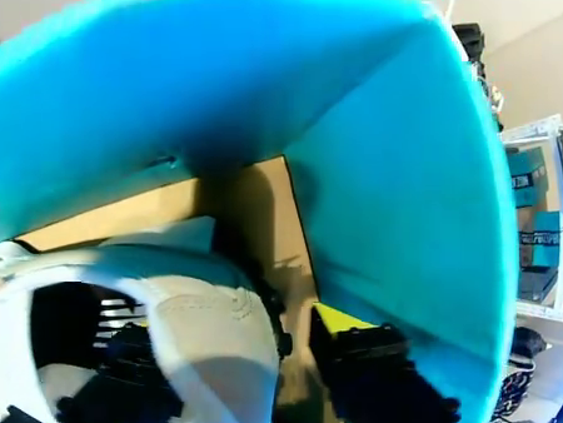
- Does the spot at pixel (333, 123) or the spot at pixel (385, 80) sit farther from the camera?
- the spot at pixel (333, 123)
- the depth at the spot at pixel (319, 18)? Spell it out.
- forty-one millimetres
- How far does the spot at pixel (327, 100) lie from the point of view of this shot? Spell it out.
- eighty-eight millimetres
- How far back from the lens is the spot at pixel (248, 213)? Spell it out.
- one hundred sixty-five millimetres
